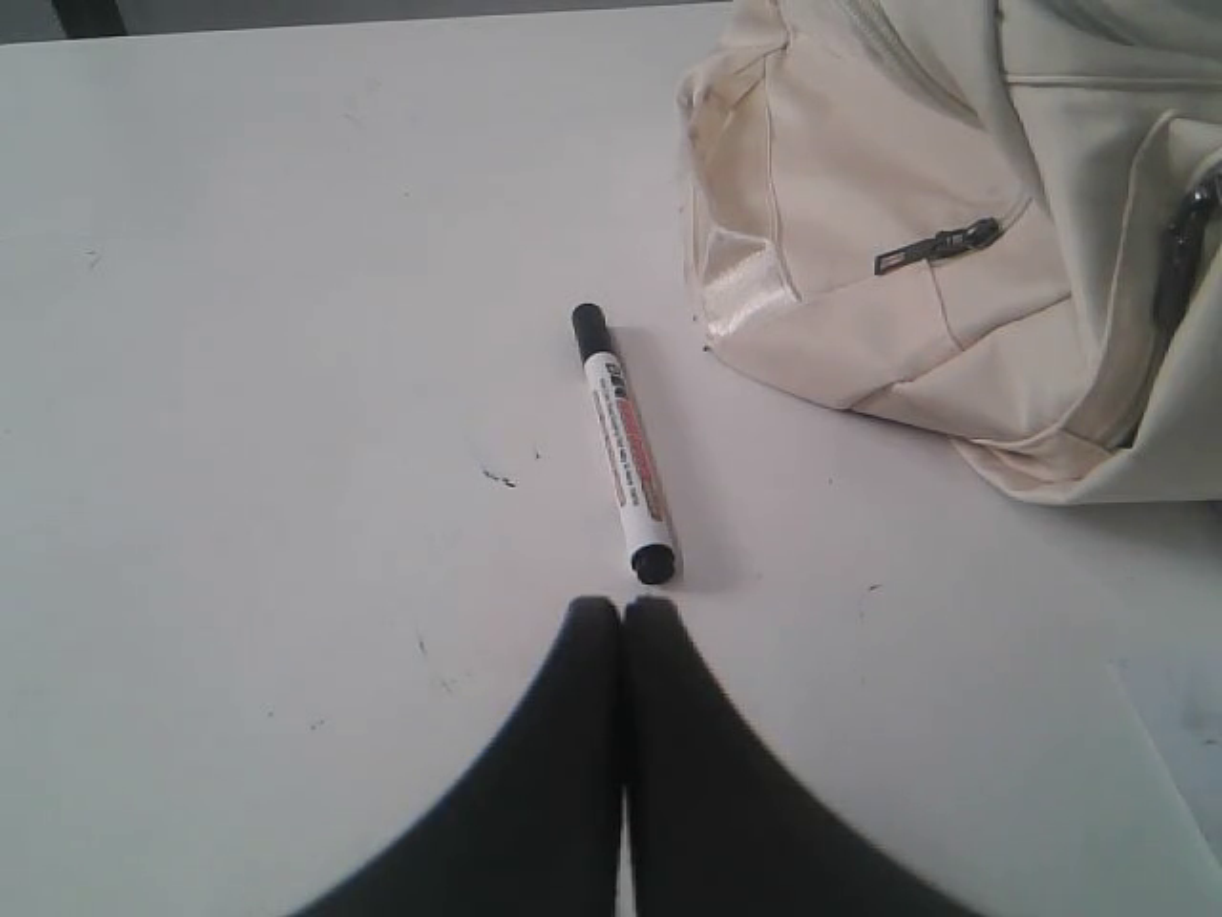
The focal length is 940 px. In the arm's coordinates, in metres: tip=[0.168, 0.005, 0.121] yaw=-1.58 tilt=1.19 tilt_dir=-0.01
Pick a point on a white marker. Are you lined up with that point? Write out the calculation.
White marker: pixel (625, 467)
Spot straight below the gripper: below the picture
Gap right in the picture ≈ 0.004 m
Gap up in the picture ≈ 0.164 m
Picture right, in the arm's axes = (cos(yaw), sin(yaw)) = (cos(-1.58), sin(-1.58)) = (-0.009, -1.000)
Picture up, in the arm's axes = (-sin(yaw), cos(yaw)) = (1.000, -0.009)
Move = gap right * picture right + gap up * picture up = 0.004 * (-0.009, -1.000) + 0.164 * (1.000, -0.009) = (0.164, -0.005) m
New position = tip + move = (0.168, 0.005) + (0.164, -0.005) = (0.332, 0.000) m
Distance to move = sqrt(0.164^2 + (-0.005)^2) = 0.164 m
Lined up (within 0.02 m)? 0.164 >= 0.02, so no
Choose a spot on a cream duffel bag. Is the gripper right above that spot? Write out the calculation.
Cream duffel bag: pixel (917, 251)
Spot straight below the gripper: below the picture
Gap right in the picture ≈ 0.109 m
Gap up in the picture ≈ 0.223 m
Picture right, in the arm's axes = (cos(yaw), sin(yaw)) = (cos(-1.58), sin(-1.58)) = (-0.009, -1.000)
Picture up, in the arm's axes = (-sin(yaw), cos(yaw)) = (1.000, -0.009)
Move = gap right * picture right + gap up * picture up = 0.109 * (-0.009, -1.000) + 0.223 * (1.000, -0.009) = (0.222, -0.111) m
New position = tip + move = (0.168, 0.005) + (0.222, -0.111) = (0.390, -0.106) m
Distance to move = sqrt(0.222^2 + (-0.111)^2) = 0.248 m
Lined up (within 0.02 m)? 0.248 >= 0.02, so no
